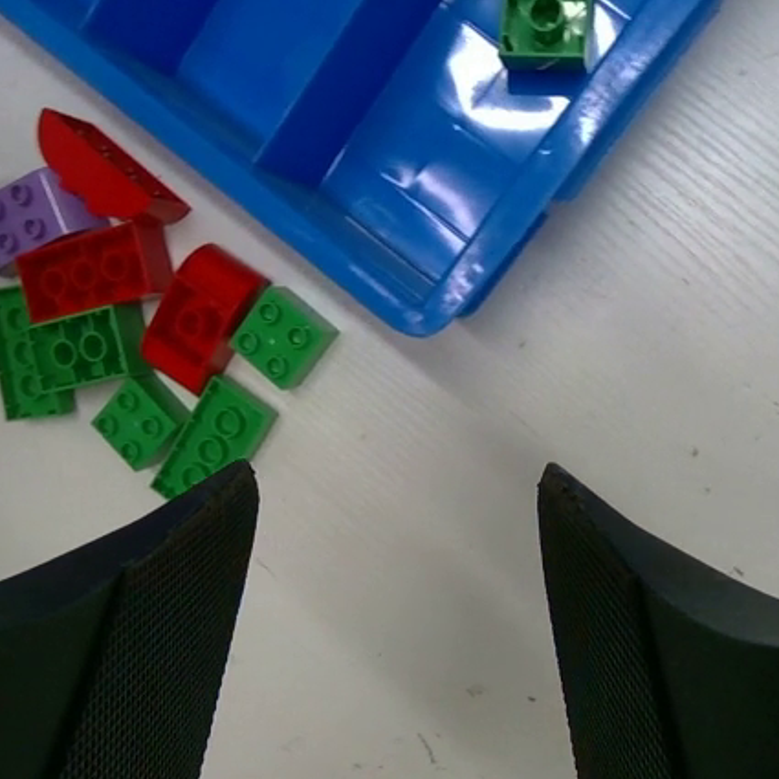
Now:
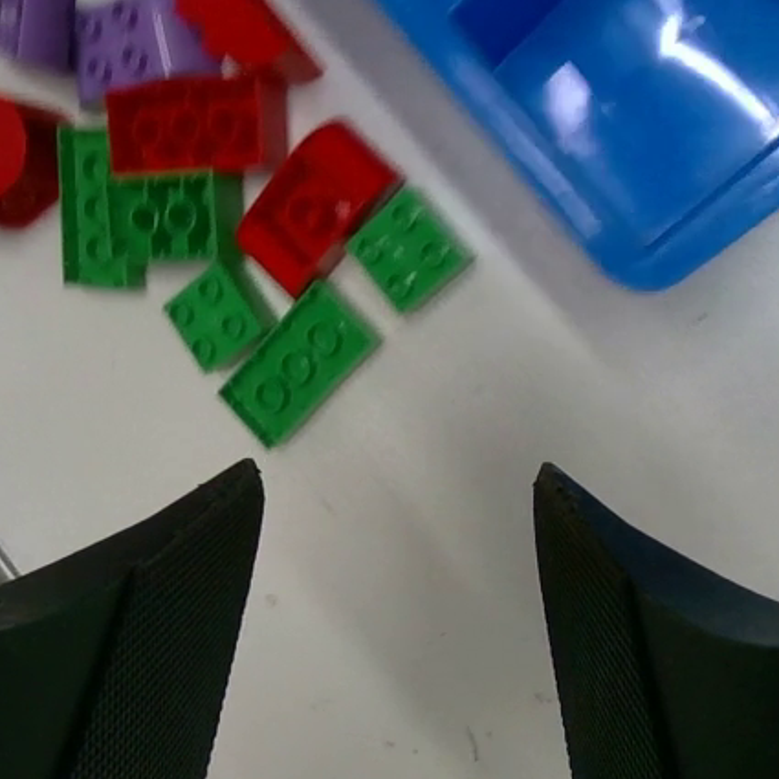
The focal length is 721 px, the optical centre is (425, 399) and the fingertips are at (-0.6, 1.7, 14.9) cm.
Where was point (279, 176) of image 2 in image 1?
[167, 299]
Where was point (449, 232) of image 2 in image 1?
[311, 316]
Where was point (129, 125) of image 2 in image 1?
[39, 280]
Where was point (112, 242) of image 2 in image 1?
[41, 378]
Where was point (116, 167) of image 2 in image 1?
[34, 316]
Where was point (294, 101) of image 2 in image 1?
[170, 237]
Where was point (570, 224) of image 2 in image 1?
[361, 301]
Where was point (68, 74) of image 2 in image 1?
out of view
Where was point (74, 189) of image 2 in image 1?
[3, 339]
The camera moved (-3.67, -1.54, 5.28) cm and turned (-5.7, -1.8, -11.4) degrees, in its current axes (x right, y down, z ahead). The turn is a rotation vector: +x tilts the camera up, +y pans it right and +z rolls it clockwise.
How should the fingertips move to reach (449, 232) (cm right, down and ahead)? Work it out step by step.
In image 1: (311, 316)
Lens distortion: small
Without the rotation = (311, 316) rotated by (5.7, 1.8, 11.4) degrees = (358, 224)
Shift in x = 358 - 449 = -91 px
Pixels from centre = 358 - 425 = -67 px
Depth = (focal length × move right - pixels from centre × move ahead) / shift = (721 × (-3.67) - (-67) × 5.28) / (-91) = (-2646.07 - (-353.76)) / (-91) = -2292.31 / (-91) = 25.2 cm
Right of the camera = (x - centre x) × depth / focal length = (449 - 425) × 25.2 / 721 = 0.8 cm
Down from the camera = (y - centre y) × depth / focal length = (232 - 399) × 25.2 / 721 = -5.8 cm
Offset = (right, down, depth) - fingertips = (0.8, -5.8, 25.2) - (-0.6, 1.7, 14.9) = (1.4, -7.5, 10.3) cm
Between the fingers? no
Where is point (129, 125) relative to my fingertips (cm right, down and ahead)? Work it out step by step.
In image 1: (39, 280)
Lens distortion: small
Without the rotation = (39, 280) rotated by (5.7, 1.8, 11.4) degrees = (96, 134)
Shift in x = 96 - 129 = -33 px
Pixels from centre = 96 - 425 = -329 px
Depth = (focal length × move right - pixels from centre × move ahead) / shift = (721 × (-3.67) - (-329) × 5.28) / (-33) = (-2646.07 - (-1737.12)) / (-33) = -908.95 / (-33) = 27.5 cm
Right of the camera ≈ -11.5 cm
Down from the camera ≈ -10.6 cm
Offset = (right, down, depth) - fingertips = (-11.5, -10.6, 27.5) - (-0.6, 1.7, 14.9) = (-10.9, -12.3, 12.6) cm
Between the fingers? no
